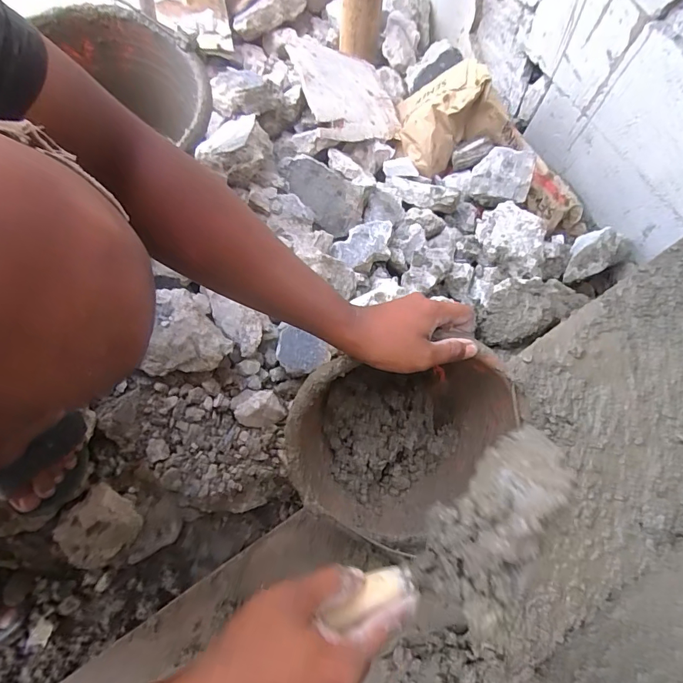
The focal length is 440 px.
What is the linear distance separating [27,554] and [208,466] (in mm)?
236

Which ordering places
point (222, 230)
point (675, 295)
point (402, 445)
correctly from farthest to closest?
point (675, 295) → point (402, 445) → point (222, 230)

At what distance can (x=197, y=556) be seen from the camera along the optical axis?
670 millimetres

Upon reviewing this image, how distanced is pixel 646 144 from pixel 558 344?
0.491m

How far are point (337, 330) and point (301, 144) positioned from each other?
0.586 m

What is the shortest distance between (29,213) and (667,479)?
0.791 m

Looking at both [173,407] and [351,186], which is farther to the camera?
[351,186]

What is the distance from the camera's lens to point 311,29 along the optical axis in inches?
46.12

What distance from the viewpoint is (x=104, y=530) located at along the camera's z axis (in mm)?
535

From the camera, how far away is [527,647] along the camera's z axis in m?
0.569

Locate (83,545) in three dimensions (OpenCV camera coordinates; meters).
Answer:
(-0.306, 0.242, 0.525)

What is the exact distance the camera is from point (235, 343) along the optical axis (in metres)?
0.611

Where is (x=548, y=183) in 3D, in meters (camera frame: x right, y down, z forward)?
(0.448, -0.342, 0.956)

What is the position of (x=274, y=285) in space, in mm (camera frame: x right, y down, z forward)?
(-56, -47, 369)

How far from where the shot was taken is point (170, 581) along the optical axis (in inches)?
25.21

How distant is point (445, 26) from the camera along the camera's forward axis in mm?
1140

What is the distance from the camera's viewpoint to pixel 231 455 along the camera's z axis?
1.890 ft

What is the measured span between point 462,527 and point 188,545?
1.612 feet

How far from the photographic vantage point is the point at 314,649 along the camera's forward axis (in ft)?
0.844

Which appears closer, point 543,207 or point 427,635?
point 427,635

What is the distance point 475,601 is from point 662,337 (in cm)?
61.8

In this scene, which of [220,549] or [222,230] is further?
[220,549]

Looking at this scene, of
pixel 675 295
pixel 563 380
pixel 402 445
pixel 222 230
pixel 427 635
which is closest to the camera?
pixel 222 230
